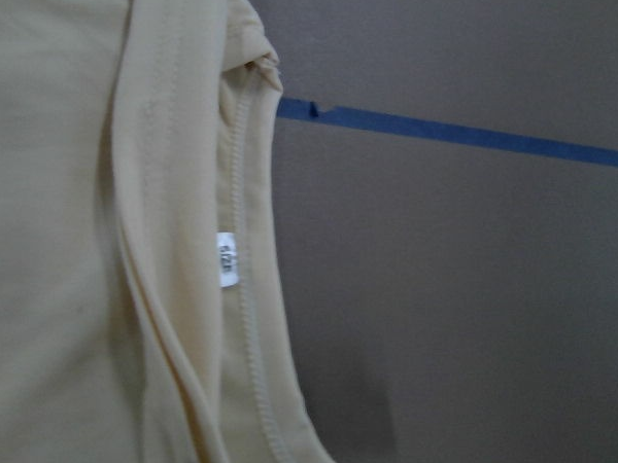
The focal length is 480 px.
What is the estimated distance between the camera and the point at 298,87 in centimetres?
21.2

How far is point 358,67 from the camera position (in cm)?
22.7

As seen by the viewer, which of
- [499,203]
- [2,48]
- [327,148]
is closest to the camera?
[2,48]

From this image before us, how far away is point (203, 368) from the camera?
15.8 cm

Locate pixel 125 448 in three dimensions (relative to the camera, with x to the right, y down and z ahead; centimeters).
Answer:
(-5.7, 6.8, 15.0)

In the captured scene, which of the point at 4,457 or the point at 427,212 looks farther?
the point at 427,212

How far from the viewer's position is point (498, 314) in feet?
0.701

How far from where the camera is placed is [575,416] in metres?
0.212

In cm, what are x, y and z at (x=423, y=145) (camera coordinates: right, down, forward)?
(5.5, -4.1, 22.7)

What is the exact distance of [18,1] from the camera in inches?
6.81

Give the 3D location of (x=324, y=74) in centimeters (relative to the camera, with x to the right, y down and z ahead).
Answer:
(0.7, -7.3, 21.9)

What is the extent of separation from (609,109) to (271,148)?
212mm

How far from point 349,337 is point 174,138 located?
101 mm

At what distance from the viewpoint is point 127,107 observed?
0.173 metres

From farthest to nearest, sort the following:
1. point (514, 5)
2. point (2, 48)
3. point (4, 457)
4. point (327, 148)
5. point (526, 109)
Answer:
point (514, 5) → point (526, 109) → point (327, 148) → point (2, 48) → point (4, 457)

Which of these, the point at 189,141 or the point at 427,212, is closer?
the point at 189,141

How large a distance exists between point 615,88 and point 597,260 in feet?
0.383

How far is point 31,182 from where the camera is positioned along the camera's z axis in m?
0.159

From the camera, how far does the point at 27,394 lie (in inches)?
5.59

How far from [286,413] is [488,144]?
16.3cm

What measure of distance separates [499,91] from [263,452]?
21.1 centimetres

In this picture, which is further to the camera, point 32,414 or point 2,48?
point 2,48

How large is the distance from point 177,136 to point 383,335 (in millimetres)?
111
